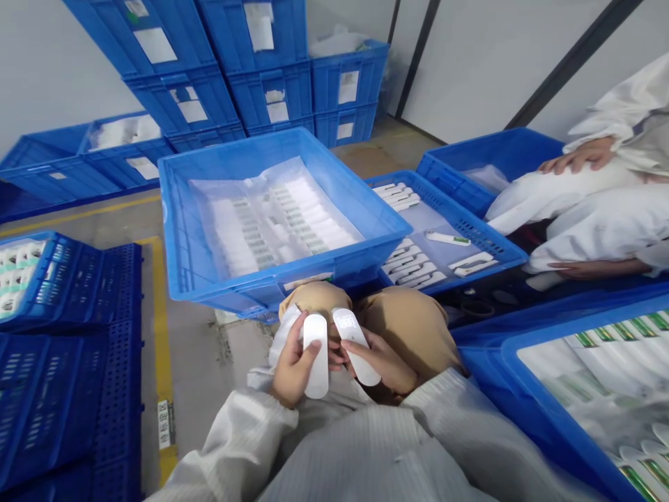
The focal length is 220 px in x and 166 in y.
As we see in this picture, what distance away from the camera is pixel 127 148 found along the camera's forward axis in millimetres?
1004

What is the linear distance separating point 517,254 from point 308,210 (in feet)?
2.112

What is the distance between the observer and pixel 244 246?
57.8 cm

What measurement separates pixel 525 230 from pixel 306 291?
3.874 feet

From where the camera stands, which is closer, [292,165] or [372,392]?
[372,392]

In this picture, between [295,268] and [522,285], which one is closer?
[295,268]

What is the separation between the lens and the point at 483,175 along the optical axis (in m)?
1.387

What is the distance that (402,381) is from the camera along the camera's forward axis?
1.004 ft

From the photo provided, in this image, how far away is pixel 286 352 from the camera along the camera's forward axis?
31.3 cm

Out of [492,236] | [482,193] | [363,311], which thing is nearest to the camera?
[363,311]

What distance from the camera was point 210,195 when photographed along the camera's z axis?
65.2 centimetres

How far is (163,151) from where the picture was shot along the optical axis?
109.1 centimetres

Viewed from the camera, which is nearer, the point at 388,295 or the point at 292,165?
the point at 388,295

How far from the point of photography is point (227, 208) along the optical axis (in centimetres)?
65.5

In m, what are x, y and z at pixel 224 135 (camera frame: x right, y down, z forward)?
(-0.618, -0.858, 1.152)

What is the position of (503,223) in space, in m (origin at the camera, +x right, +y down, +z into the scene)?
(0.552, -0.120, 0.805)

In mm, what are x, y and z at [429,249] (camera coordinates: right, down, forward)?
(327, -5, 819)

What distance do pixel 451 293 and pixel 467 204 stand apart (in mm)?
517

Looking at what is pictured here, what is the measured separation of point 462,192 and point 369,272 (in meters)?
0.712

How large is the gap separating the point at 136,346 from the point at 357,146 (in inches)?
75.42

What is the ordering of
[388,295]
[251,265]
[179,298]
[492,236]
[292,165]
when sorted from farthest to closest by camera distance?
[492,236], [292,165], [251,265], [388,295], [179,298]

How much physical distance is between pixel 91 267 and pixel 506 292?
5.457 feet

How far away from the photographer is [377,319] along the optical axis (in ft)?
1.407
